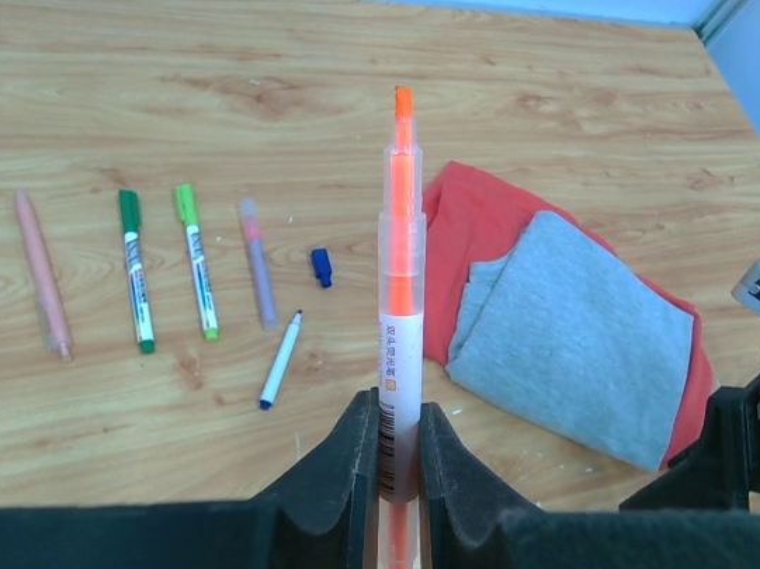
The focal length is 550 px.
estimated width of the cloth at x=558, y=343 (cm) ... 21.6
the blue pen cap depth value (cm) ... 45.9
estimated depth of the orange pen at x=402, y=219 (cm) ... 11.1
